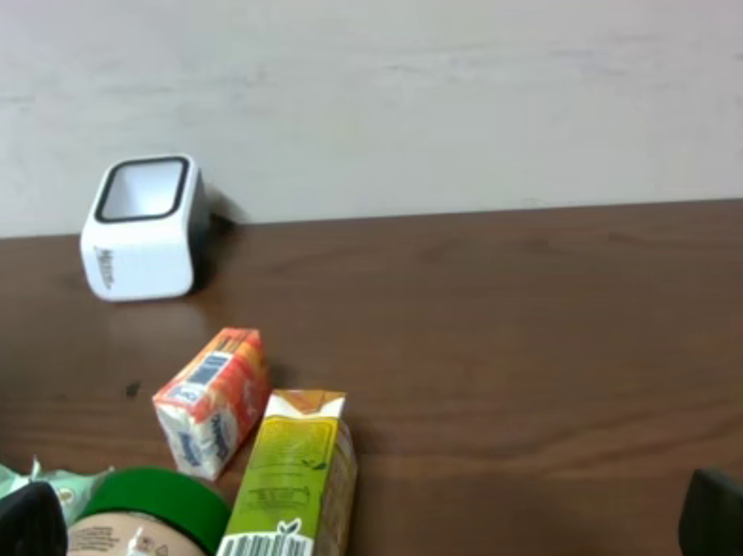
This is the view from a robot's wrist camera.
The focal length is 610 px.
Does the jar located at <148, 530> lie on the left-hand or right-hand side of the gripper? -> left
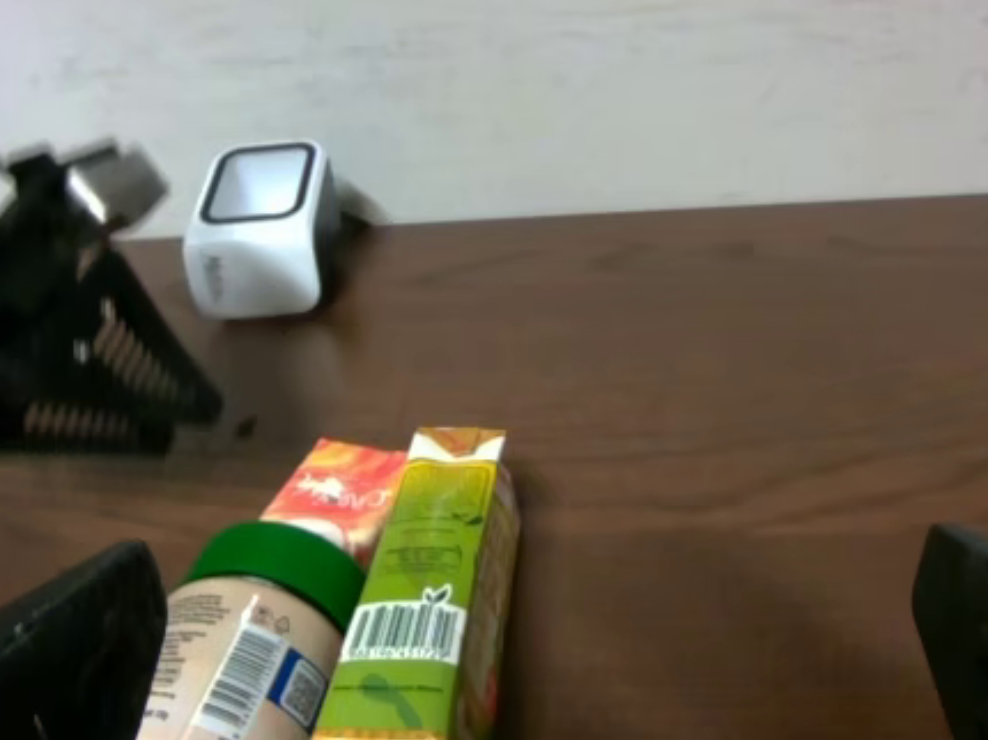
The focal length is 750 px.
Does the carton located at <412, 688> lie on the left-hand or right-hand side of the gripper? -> left
